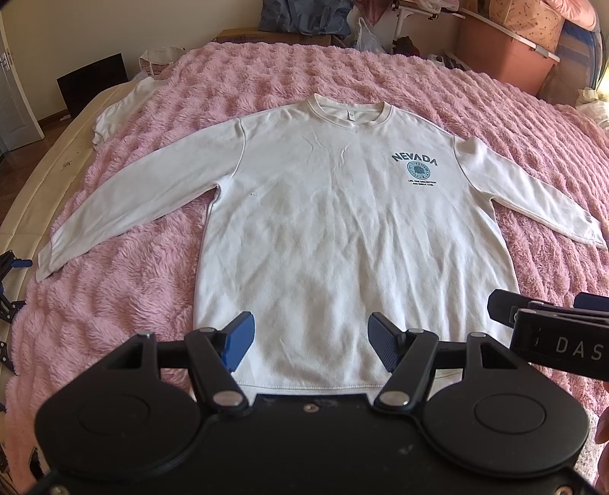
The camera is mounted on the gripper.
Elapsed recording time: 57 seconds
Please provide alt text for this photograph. A garment lies spread out on a fluffy bed covering, with a black gripper in the foreground.
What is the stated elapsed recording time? 57 seconds
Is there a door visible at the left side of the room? Yes, there is.
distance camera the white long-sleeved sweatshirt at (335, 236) 15.9 inches.
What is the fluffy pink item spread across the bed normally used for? Covering a bed and keeping warm
